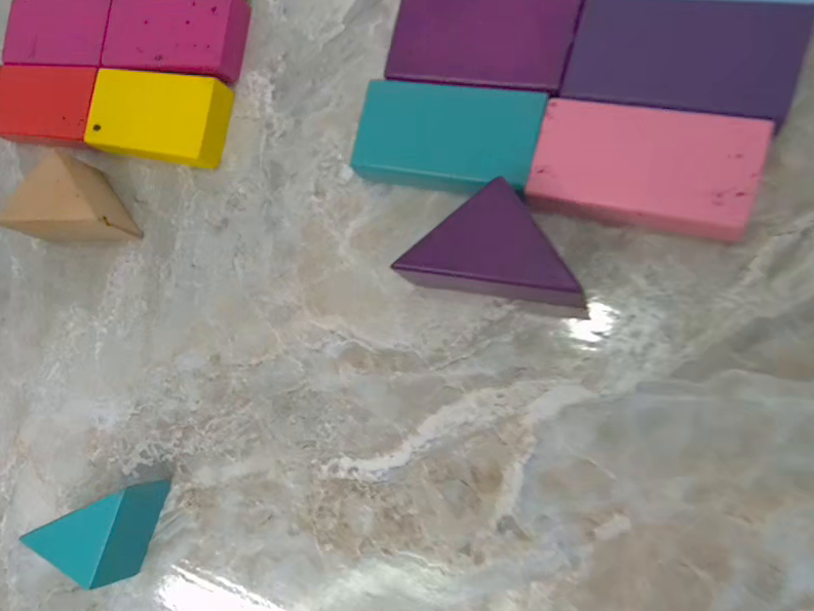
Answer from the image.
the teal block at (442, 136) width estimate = 0.03 metres.
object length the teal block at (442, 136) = 0.06 metres.
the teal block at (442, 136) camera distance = 0.23 metres.
